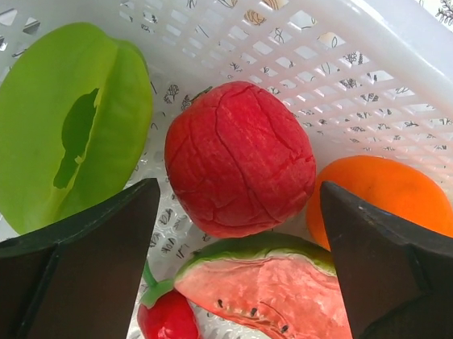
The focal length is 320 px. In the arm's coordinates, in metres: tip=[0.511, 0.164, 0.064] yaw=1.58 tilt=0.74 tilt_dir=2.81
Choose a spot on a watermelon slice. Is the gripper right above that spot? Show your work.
Watermelon slice: pixel (268, 284)
Going straight down, the gripper lands at: (238, 188)
Error right in the image ~ 0.016 m
Error up in the image ~ -0.055 m
Image right, in the arm's axes = (cos(yaw), sin(yaw)) = (cos(1.58), sin(1.58)) = (-0.009, 1.000)
Image up, in the arm's axes = (-sin(yaw), cos(yaw)) = (-1.000, -0.009)
Move = error right * image right + error up * image up = 0.016 * (-0.009, 1.000) + (-0.055) * (-1.000, -0.009) = (0.055, 0.016) m
Target = tip + move = (0.511, 0.164) + (0.055, 0.016) = (0.566, 0.180) m
Distance to move = sqrt(0.055**2 + 0.016**2) = 0.057 m
Lined up (within 0.02 m)? 0.057 >= 0.02, so no
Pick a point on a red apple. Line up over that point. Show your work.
Red apple: pixel (238, 158)
Going straight down, the gripper lands at: (238, 188)
Error right in the image ~ -0.009 m
Error up in the image ~ 0.021 m
Image right, in the arm's axes = (cos(yaw), sin(yaw)) = (cos(1.58), sin(1.58)) = (-0.009, 1.000)
Image up, in the arm's axes = (-sin(yaw), cos(yaw)) = (-1.000, -0.009)
Move = error right * image right + error up * image up = -0.009 * (-0.009, 1.000) + 0.021 * (-1.000, -0.009) = (-0.021, -0.009) m
Target = tip + move = (0.511, 0.164) + (-0.021, -0.009) = (0.490, 0.155) m
Distance to move = sqrt((-0.021)**2 + (-0.009)**2) = 0.023 m
Lined up before the move (within 0.02 m)? 0.023 >= 0.02, so no
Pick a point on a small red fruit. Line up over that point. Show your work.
Small red fruit: pixel (163, 319)
Going straight down, the gripper lands at: (238, 188)
Error right in the image ~ -0.038 m
Error up in the image ~ -0.073 m
Image right, in the arm's axes = (cos(yaw), sin(yaw)) = (cos(1.58), sin(1.58)) = (-0.009, 1.000)
Image up, in the arm's axes = (-sin(yaw), cos(yaw)) = (-1.000, -0.009)
Move = error right * image right + error up * image up = -0.038 * (-0.009, 1.000) + (-0.073) * (-1.000, -0.009) = (0.073, -0.037) m
Target = tip + move = (0.511, 0.164) + (0.073, -0.037) = (0.584, 0.127) m
Distance to move = sqrt(0.073**2 + (-0.037)**2) = 0.082 m
Lined up before the move (within 0.02 m)? 0.082 >= 0.02, so no
